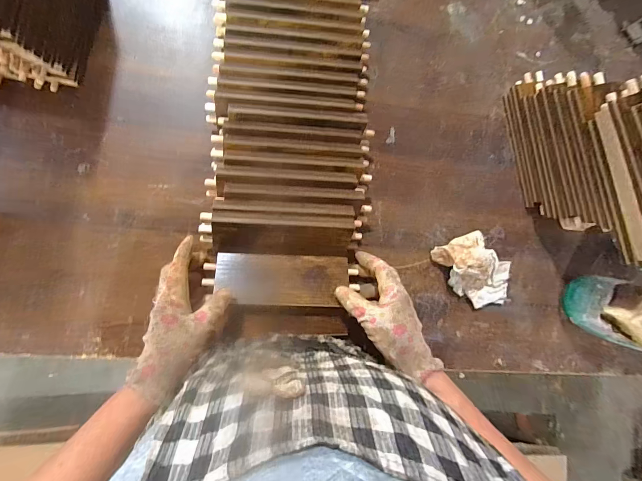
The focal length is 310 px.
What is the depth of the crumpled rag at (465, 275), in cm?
43.5
